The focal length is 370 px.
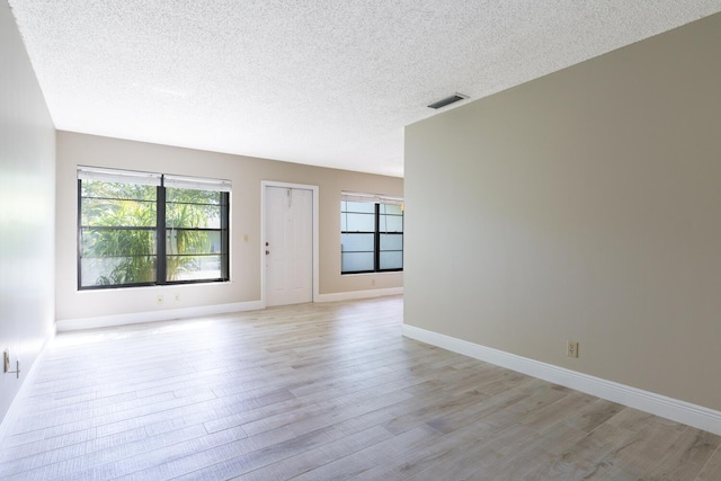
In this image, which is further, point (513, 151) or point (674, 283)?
point (513, 151)

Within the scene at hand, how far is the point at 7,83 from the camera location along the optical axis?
2.13m

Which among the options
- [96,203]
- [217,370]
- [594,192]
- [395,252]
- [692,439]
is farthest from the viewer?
[395,252]

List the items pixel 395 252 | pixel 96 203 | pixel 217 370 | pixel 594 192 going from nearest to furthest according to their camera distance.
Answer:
pixel 594 192
pixel 217 370
pixel 96 203
pixel 395 252

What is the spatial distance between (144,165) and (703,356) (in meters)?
6.14

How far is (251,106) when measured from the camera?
3727mm

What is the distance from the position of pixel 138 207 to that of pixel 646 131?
18.9 feet

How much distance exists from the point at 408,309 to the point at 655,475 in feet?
9.01

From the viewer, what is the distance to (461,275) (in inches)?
148

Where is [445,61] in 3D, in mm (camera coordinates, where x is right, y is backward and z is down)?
(652, -2816, -1374)

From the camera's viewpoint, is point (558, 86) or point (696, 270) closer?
point (696, 270)

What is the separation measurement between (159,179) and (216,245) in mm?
1252

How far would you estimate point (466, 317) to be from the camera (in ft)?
12.1

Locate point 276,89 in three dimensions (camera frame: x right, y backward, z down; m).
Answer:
(-0.76, -3.32, -1.36)

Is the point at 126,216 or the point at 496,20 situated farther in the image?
the point at 126,216

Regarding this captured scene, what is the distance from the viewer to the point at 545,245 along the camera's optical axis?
3055mm

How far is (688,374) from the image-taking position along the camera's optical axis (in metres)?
2.31

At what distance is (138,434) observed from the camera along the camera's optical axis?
219cm

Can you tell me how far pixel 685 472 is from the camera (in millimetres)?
1846

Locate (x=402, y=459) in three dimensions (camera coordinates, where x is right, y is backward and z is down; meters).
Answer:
(0.23, -1.96, 1.17)

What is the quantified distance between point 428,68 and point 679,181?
6.21ft

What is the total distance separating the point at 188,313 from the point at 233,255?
3.55ft

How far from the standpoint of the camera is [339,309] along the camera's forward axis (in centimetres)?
611
